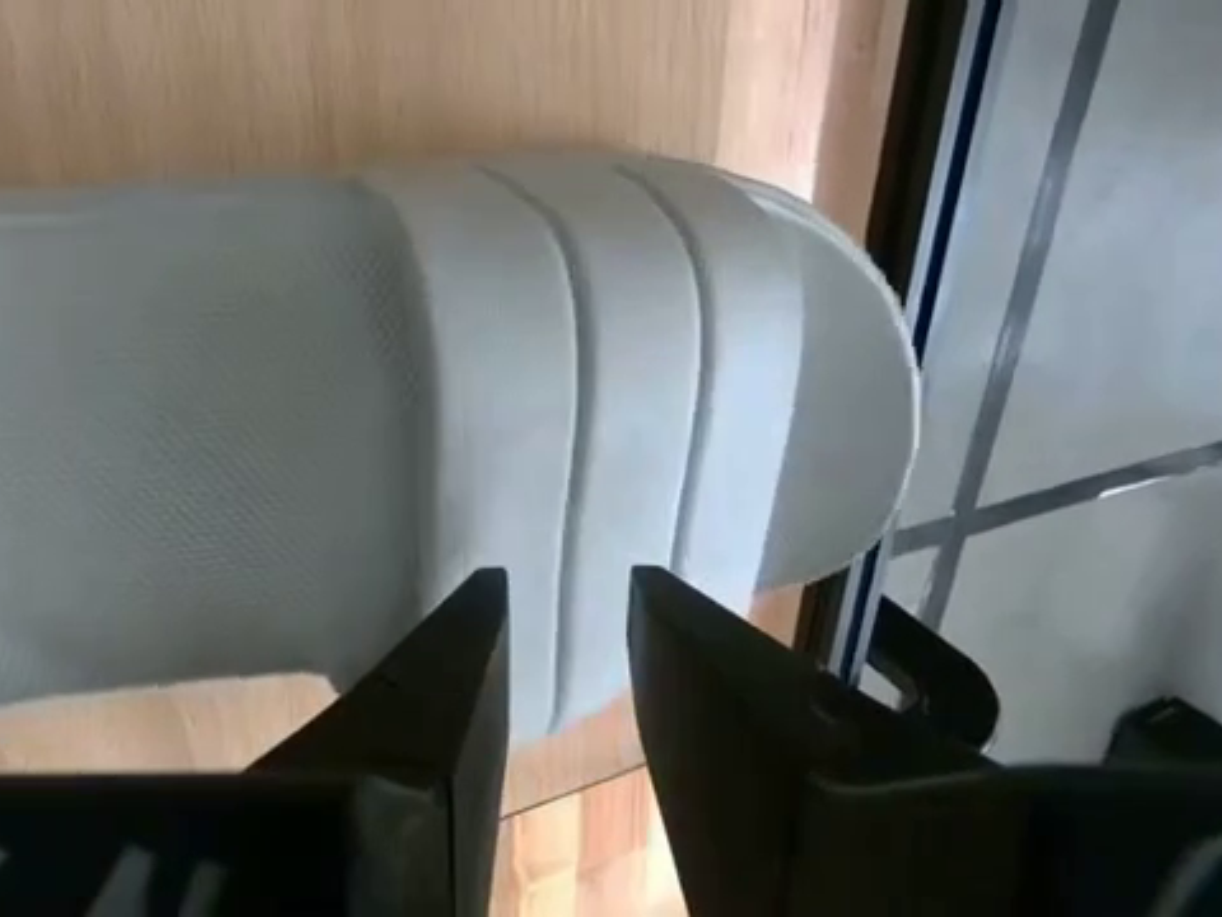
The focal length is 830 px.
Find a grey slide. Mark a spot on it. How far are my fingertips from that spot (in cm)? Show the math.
Where the fingertips would meet: pixel (579, 603), depth ≈ 10.9 cm
Grey slide: pixel (179, 436), depth ≈ 12.7 cm
Ahead = object depth - fingertip depth = 12.7 - 10.9 = 1.8 cm
Right of the fingertips ≈ -6.0 cm
Down from the fingertips ≈ -2.2 cm
Total distance = sqrt(ahead^2 + right^2 + down^2) = sqrt(1.8^2 + (-6.0)^2 + (-2.2)^2) = 6.6 cm
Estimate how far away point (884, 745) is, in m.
0.062
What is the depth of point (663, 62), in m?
0.171
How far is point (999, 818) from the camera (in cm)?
3.9
